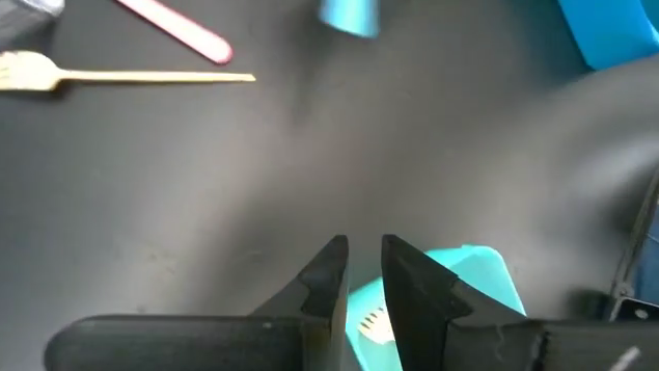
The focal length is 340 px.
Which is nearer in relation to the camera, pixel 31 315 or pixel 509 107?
pixel 31 315

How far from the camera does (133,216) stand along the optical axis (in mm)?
249

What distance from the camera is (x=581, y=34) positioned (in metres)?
0.36

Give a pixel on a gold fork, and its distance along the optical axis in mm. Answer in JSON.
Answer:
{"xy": [122, 74], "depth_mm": 255}

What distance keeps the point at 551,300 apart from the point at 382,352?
0.19 m

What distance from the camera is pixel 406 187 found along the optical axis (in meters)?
0.30

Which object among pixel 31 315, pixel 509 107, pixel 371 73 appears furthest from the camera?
pixel 509 107

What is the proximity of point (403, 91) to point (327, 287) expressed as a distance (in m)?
0.28

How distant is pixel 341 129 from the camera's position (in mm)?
294

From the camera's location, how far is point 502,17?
0.35 m

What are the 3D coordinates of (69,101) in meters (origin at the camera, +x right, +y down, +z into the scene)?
(-0.191, -0.062, 0.246)

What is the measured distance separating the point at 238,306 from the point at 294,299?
0.22 m

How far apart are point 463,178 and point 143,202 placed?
0.28 metres

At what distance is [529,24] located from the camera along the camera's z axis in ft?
1.17

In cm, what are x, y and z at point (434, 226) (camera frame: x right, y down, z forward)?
(9.6, 3.7, 30.8)

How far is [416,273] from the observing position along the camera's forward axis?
7.6cm

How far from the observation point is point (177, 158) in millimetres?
260

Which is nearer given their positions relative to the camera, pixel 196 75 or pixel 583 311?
pixel 196 75

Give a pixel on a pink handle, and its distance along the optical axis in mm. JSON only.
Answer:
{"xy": [174, 29], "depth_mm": 262}
